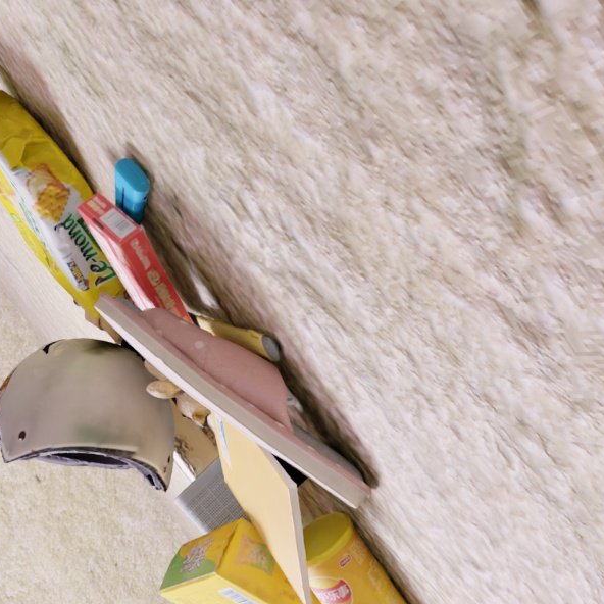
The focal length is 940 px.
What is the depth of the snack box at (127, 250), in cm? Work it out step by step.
Edge pixels: (98, 193), (172, 313)
Real span: about 12.4 cm
Span in pixels = sqrt((172 - 98)^2 + (313 - 193)^2) = 141 px
Depth = focal length * real span / span in pixels = 940 * 12.4 / 141 = 82.7 cm
